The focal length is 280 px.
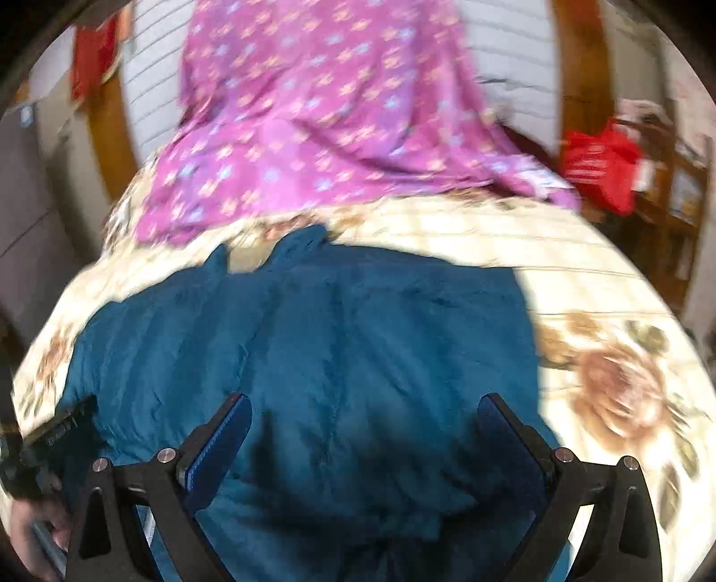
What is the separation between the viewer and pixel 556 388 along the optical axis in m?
0.190

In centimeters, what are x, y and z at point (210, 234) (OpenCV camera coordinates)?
(-33.7, -18.7, 53.3)

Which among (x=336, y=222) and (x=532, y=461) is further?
(x=336, y=222)

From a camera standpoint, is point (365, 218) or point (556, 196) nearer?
point (365, 218)

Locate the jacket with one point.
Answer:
[336,336]

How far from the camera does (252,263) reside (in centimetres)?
36.5

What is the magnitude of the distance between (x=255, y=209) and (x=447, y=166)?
1.761 feet

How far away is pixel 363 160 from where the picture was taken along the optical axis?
0.712 meters

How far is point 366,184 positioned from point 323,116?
0.816ft

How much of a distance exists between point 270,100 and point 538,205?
0.827m

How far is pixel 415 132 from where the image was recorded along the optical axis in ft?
2.224

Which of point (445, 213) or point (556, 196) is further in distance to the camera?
point (556, 196)

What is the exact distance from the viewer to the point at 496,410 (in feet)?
0.300

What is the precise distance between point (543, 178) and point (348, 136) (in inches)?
23.16

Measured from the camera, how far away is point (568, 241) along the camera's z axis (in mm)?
383

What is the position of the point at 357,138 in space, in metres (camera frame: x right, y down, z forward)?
(-0.008, -0.521, 0.683)

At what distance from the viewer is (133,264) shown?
0.484 meters

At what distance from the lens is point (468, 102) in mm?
557
